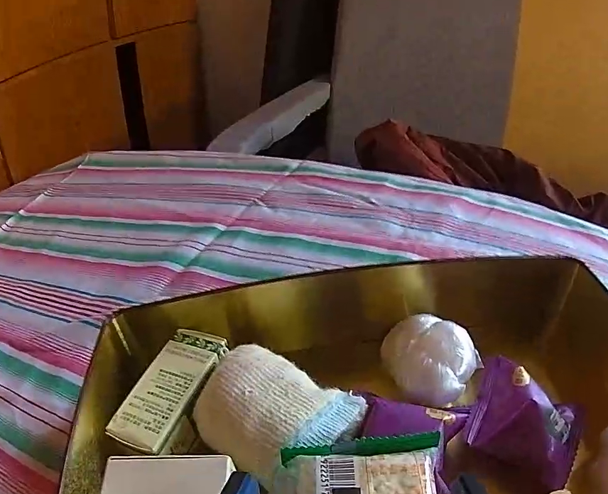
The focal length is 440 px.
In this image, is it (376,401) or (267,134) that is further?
(267,134)

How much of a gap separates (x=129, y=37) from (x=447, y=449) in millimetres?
1116

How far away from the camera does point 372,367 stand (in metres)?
0.228

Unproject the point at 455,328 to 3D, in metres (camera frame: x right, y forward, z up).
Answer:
(0.071, 0.194, -0.037)

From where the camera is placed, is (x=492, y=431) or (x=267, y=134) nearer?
(x=492, y=431)

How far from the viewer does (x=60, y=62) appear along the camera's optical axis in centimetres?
76.9

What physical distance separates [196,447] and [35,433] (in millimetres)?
114

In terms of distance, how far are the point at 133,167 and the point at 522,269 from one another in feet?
1.541

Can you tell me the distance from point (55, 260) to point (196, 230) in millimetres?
141

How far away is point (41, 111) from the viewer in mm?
754

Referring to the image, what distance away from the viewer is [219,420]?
0.167m

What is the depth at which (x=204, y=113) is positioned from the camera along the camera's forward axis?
1.323 meters

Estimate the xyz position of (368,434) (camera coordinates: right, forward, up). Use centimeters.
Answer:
(2.6, 16.3, -7.5)

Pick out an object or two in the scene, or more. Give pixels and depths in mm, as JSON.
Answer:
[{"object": "small green-and-white carton", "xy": [165, 390], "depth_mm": 188}, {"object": "purple snack bag", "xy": [511, 429], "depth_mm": 159}, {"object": "white sock roll", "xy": [271, 412], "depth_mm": 162}, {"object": "white carton", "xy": [160, 493], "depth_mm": 123}]

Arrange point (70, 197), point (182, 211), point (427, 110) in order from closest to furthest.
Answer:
point (182, 211), point (70, 197), point (427, 110)

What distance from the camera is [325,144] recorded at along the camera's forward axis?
3.195 ft

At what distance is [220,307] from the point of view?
0.730 feet

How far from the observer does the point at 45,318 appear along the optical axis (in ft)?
0.966
